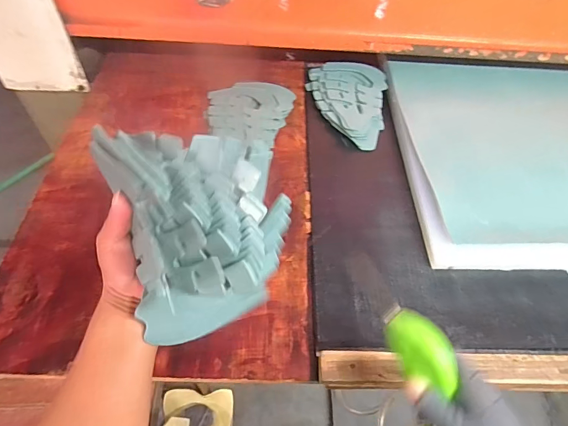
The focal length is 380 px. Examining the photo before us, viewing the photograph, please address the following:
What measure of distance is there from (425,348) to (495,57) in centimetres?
65.1

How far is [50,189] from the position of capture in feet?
1.94

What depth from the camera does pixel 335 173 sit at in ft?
2.10

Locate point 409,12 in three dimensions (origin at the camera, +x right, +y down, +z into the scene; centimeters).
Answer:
(22.4, -35.8, 67.2)

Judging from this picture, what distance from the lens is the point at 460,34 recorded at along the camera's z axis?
0.70 m

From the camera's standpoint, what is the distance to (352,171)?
64.4cm

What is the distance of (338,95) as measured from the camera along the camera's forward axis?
71.1 centimetres

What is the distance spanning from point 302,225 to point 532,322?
338 millimetres

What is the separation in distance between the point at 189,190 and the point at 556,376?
469 mm

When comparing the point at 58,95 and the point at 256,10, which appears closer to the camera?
the point at 256,10

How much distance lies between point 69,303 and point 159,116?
0.36 meters

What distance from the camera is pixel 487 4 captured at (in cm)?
66.1

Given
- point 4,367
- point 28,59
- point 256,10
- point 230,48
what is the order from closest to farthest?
1. point 4,367
2. point 256,10
3. point 28,59
4. point 230,48

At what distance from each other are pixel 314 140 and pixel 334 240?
0.678ft

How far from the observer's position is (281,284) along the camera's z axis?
0.52 meters

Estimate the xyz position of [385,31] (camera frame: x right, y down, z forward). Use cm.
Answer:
(18.8, -33.4, 69.4)

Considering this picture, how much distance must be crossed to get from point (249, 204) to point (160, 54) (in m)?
0.68

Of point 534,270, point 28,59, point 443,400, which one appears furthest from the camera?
point 28,59

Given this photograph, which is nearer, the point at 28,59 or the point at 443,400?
the point at 443,400

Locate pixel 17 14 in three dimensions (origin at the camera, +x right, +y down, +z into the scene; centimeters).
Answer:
(-46.1, -34.5, 67.0)

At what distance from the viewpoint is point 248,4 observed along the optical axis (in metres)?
0.66

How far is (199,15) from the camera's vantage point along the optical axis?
0.69m

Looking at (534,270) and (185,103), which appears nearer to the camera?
(534,270)
